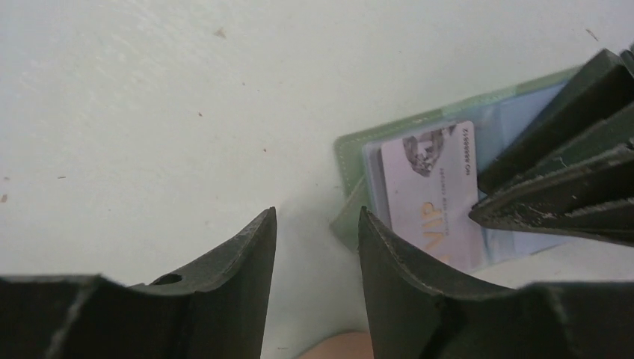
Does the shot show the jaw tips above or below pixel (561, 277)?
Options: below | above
above
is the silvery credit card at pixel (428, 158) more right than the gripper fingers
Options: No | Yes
Yes
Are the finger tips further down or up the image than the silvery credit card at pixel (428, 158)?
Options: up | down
down
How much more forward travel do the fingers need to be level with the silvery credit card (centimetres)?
3.0 cm
